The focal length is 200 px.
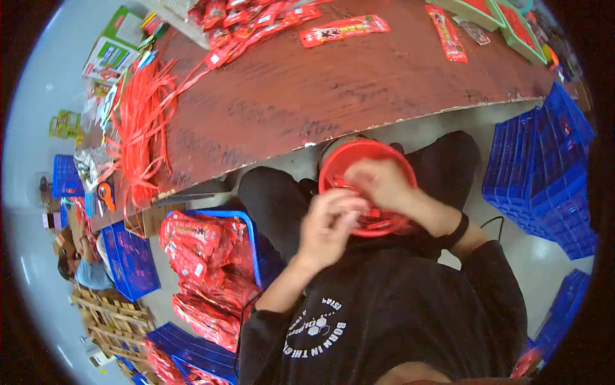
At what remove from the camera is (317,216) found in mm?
246

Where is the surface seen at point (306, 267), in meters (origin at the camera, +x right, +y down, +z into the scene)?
(0.006, 0.118, 0.266)

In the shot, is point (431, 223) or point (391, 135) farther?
point (391, 135)

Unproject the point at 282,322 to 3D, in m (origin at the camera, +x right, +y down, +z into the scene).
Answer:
(-0.032, 0.220, 0.257)

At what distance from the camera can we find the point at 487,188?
591mm

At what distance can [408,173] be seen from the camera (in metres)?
0.428

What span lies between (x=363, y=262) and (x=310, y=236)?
0.117 metres

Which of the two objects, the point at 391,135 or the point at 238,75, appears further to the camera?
the point at 391,135

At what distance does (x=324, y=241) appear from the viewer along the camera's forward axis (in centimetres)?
24.9

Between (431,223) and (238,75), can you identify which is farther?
(238,75)

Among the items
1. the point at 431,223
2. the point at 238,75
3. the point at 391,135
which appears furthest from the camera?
the point at 391,135

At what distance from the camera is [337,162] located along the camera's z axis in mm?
457

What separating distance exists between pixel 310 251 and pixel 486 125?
97.4 centimetres

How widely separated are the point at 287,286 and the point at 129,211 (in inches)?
34.26

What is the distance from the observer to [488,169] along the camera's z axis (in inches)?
22.89

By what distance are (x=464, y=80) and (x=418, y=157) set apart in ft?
1.091

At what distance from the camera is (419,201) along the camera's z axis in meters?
0.273

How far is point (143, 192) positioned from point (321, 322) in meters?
0.639

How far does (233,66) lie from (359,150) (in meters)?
0.413

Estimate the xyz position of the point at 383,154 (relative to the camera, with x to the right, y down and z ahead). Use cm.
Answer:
(20.0, -7.4, 45.5)

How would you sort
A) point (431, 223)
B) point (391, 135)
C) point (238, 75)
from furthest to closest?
1. point (391, 135)
2. point (238, 75)
3. point (431, 223)

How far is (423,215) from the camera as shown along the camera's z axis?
0.271 metres

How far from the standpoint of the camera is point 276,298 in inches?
10.75
